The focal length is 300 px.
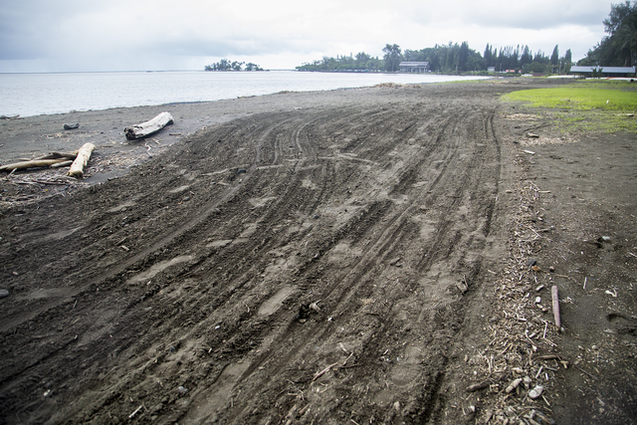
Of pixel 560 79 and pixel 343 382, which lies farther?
pixel 560 79

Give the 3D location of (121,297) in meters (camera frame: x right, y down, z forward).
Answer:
(-2.05, 0.88, 3.13)

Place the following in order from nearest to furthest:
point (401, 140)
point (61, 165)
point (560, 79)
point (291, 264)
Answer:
point (291, 264) → point (61, 165) → point (401, 140) → point (560, 79)

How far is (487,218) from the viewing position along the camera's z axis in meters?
4.55

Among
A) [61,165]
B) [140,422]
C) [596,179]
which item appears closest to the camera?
[140,422]

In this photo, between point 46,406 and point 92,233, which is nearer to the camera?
point 46,406

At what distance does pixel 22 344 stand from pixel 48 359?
367mm

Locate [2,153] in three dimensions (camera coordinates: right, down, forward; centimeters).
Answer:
(-878, -163, 833)

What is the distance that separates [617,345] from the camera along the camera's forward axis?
96.9 inches

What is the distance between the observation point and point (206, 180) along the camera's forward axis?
20.3ft

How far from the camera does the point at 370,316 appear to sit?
286cm

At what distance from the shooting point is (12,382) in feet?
7.43

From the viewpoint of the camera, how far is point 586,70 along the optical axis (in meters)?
68.2

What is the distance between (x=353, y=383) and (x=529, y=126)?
1192 centimetres

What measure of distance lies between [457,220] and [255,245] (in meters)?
3.01

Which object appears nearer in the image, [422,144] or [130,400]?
[130,400]

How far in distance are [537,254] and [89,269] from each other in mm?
5407

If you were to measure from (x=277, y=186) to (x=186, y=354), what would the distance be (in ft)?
12.4

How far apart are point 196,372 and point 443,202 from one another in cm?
436

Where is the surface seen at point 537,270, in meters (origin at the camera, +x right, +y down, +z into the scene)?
(2.49, 0.65, 3.40)

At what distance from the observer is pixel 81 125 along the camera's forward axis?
482 inches

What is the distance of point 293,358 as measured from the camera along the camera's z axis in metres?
2.44

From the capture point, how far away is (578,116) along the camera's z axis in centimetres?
1244
